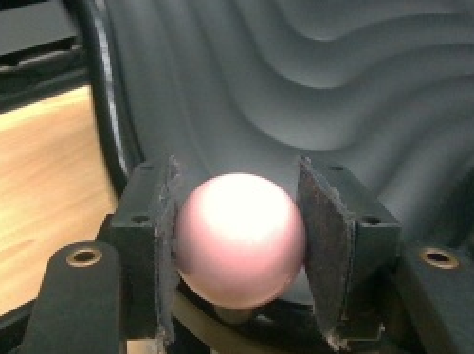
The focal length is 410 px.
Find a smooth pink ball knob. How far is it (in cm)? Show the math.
Location: (237, 239)
Edges: (240, 173), (240, 307)
Size in the image = 307 - 173 = 134 px
True size ~ 2.9 cm
Distance = focal length * true size / size in the image = 410 * 2.9 / 134 = 8.9 cm
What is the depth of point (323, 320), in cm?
7.6
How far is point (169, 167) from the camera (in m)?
0.10
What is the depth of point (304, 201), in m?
0.09
